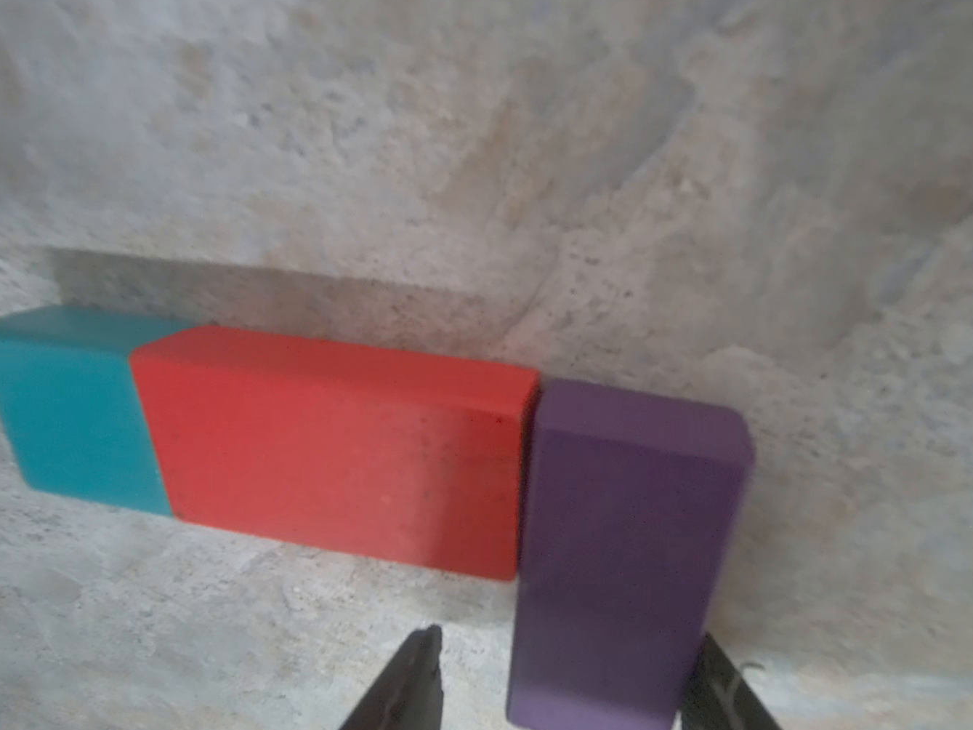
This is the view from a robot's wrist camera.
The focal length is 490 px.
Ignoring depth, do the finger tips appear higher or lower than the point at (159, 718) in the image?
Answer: Higher
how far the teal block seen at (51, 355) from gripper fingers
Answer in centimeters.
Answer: 9.7 cm
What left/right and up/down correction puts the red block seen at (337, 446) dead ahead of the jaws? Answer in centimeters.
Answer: Left: 3.4 cm, then up: 4.5 cm
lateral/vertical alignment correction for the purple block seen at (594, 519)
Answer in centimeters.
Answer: Right: 0.5 cm, then up: 3.8 cm
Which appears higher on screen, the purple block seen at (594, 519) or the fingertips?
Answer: The purple block seen at (594, 519)
